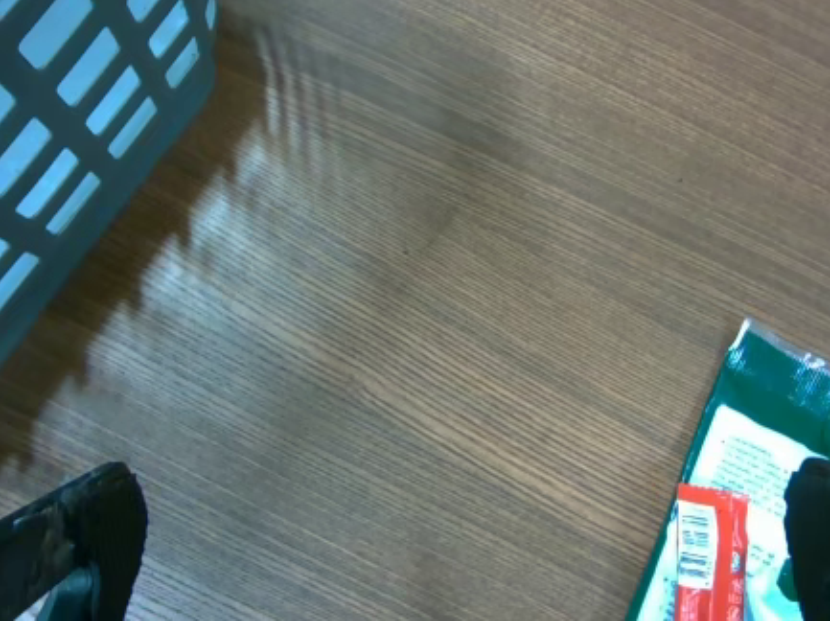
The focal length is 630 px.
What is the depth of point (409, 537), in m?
0.264
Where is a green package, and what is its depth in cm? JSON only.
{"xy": [794, 411], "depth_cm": 29.3}
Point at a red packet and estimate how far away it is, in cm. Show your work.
Pixel: (712, 537)
Opposite edges: (678, 551), (747, 553)
Apparent size = sqrt((747 - 678)^2 + (553 - 551)^2) = 69 px
True size ≈ 3.1 cm
Depth = focal length * true size / apparent size = 630 * 3.1 / 69 = 28.3 cm
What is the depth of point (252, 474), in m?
0.265
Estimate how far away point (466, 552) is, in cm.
26.5
